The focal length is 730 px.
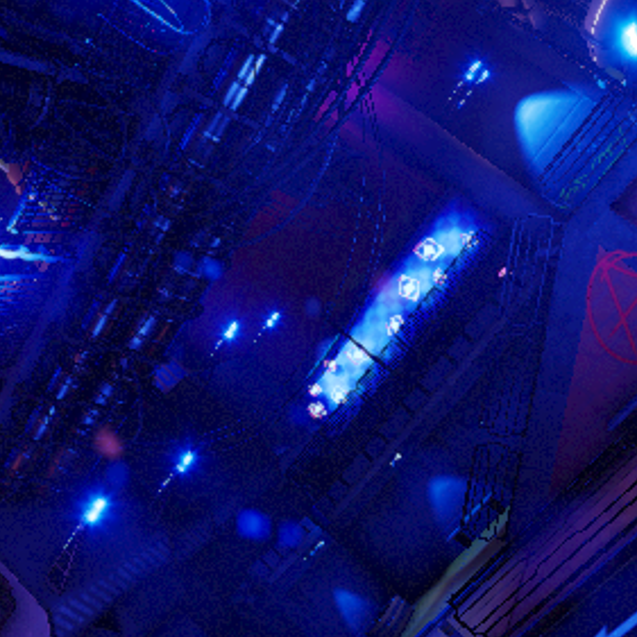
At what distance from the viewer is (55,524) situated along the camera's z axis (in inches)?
781

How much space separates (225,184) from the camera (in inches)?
661

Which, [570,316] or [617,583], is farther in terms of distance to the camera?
[570,316]

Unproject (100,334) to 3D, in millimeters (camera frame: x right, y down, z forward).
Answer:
(-5522, 440, 17670)

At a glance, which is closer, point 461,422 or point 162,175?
point 162,175

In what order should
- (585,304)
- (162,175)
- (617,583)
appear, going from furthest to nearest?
(585,304), (162,175), (617,583)

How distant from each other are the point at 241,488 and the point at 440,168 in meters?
16.3

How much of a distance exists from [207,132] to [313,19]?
3121 mm

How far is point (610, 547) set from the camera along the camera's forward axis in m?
13.7

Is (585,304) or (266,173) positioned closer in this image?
(266,173)

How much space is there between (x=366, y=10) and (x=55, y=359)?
36.4ft

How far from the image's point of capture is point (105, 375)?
18835 mm

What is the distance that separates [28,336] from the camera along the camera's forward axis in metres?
17.0

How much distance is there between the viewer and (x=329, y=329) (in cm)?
3598

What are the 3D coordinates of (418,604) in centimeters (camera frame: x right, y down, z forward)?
(352, 1054, 2639)

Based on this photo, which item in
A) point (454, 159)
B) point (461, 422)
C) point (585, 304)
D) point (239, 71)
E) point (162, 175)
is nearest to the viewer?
point (239, 71)

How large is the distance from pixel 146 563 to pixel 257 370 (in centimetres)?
1615

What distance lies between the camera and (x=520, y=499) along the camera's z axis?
20.0 metres

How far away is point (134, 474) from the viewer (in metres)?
25.5

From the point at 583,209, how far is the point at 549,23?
67.7 ft

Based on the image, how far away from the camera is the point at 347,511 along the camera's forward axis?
28.8m

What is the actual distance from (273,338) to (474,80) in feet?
53.0

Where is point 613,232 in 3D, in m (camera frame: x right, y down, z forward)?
(6.88, -1.94, 18.63)
